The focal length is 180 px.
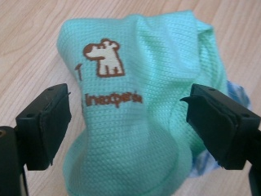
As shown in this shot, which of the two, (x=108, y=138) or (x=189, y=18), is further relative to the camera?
(x=189, y=18)

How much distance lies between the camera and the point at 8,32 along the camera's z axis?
0.149 m

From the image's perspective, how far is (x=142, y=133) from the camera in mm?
100

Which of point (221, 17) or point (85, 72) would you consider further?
point (221, 17)

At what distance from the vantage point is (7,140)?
61 millimetres

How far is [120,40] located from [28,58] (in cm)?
9.1

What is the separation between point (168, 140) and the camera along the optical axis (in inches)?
4.26

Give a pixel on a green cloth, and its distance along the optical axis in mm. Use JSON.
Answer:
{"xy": [135, 101], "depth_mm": 97}

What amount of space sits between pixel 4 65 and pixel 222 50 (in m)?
0.188

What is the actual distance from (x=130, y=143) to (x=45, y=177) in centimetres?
7.9

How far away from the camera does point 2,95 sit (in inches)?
5.36

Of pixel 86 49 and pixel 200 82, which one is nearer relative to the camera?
pixel 86 49

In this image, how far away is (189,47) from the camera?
127 mm

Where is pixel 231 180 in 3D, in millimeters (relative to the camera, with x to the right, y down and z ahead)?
(73, 61, 135)

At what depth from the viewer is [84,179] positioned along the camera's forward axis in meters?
0.088

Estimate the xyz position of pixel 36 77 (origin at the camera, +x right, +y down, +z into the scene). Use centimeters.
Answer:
(-7.9, -1.7, 14.2)

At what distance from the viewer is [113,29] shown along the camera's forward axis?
0.350ft

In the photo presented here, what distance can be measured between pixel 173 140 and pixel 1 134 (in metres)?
0.090
